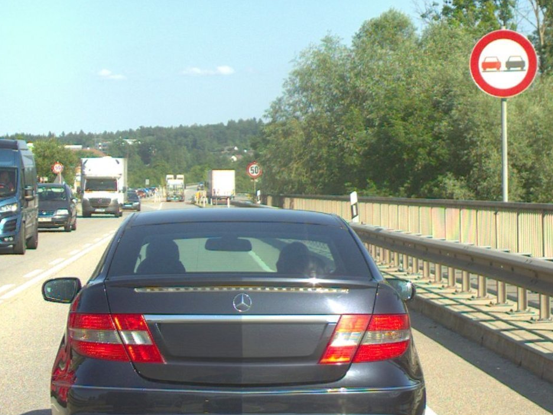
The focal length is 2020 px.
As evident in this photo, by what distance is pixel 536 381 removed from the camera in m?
15.7

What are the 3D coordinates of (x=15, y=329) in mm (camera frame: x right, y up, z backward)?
(-2719, -1262, -20985)

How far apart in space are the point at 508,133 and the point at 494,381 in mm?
62749

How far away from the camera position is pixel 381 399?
8.17m

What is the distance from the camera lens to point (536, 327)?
18.8 m

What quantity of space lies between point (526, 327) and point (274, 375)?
35.6ft

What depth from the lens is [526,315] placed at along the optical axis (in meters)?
20.5

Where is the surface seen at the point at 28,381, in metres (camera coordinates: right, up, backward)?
(-1.90, -1.32, -15.44)

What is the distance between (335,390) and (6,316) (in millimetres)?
15277

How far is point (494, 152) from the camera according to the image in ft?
259

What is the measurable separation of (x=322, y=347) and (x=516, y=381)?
25.7ft

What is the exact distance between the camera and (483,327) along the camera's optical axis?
65.4ft

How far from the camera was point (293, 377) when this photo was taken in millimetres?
8025

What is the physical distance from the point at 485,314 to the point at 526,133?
57.8 meters

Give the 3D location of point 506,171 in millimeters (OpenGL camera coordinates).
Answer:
(8897, 1364, -78573)

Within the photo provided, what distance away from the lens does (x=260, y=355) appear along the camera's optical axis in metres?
8.18

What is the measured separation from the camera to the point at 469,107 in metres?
79.2

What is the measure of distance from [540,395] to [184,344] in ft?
22.8
